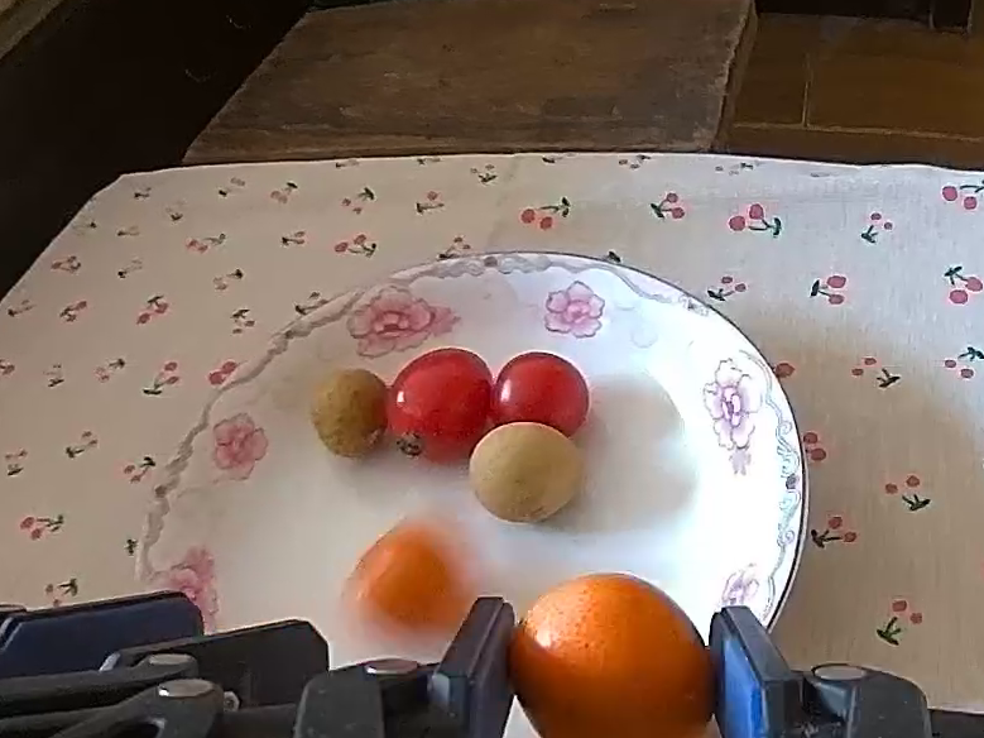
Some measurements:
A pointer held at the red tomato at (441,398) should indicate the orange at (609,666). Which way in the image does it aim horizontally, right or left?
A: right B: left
A
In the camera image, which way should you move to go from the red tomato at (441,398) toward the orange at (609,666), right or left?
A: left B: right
B
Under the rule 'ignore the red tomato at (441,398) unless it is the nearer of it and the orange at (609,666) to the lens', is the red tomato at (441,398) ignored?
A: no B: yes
B
